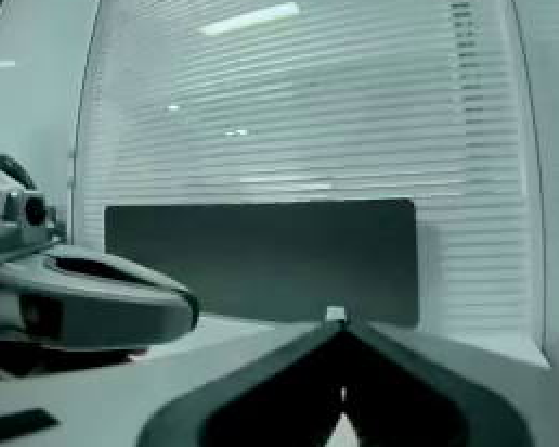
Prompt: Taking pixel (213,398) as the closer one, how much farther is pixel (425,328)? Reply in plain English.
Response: About 53.4 centimetres further away.

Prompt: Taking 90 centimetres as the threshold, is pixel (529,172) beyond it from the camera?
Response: Nope

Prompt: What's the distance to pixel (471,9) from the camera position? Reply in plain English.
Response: 49.7 centimetres.

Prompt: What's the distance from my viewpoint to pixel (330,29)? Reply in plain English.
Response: 62.9 centimetres or so.

